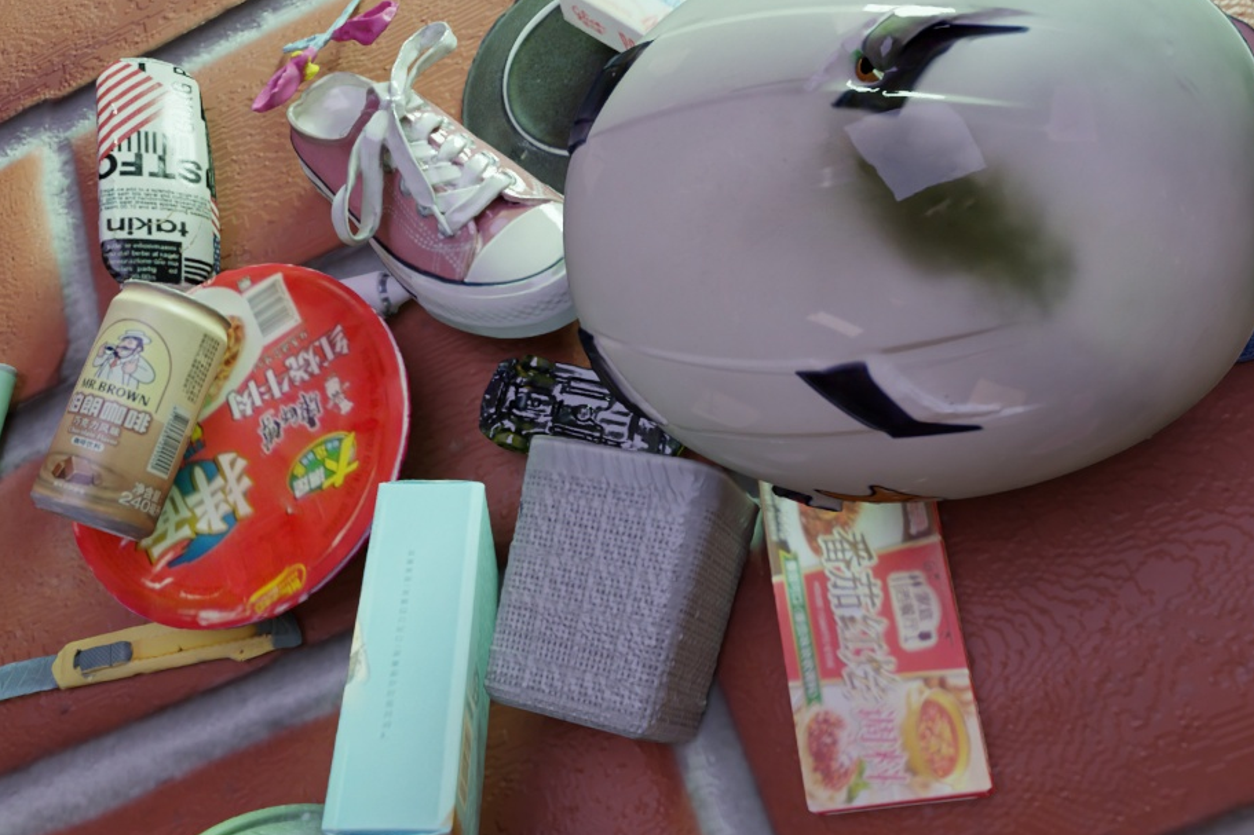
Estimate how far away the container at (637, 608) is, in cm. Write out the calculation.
Edge pixels: (647, 453), (594, 729)
Actual span ≈ 12.3 cm
Span in the image = sqrt((647 - 594)^2 + (729 - 453)^2) = 281 px
Focal length ≈ 1260 px
Depth = focal length * actual span / span in the image = 1260 * 12.3 / 281 = 55.2 cm
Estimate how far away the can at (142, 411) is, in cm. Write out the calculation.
Edge pixels: (182, 292), (83, 525)
Actual span ≈ 12.2 cm
Span in the image = sqrt((182 - 83)^2 + (525 - 292)^2) = 253 px
Depth = focal length * actual span / span in the image = 1260 * 12.2 / 253 = 60.8 cm
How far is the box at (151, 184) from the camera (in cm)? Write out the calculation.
Edge pixels: (152, 59), (157, 282)
Actual span ≈ 13.4 cm
Span in the image = sqrt((157 - 152)^2 + (282 - 59)^2) = 223 px
Depth = focal length * actual span / span in the image = 1260 * 13.4 / 223 = 75.7 cm
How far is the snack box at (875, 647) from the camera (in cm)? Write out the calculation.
Edge pixels: (852, 503), (901, 804)
Actual span ≈ 13.2 cm
Span in the image = sqrt((901 - 852)^2 + (804 - 503)^2) = 305 px
Depth = focal length * actual span / span in the image = 1260 * 13.2 / 305 = 54.5 cm
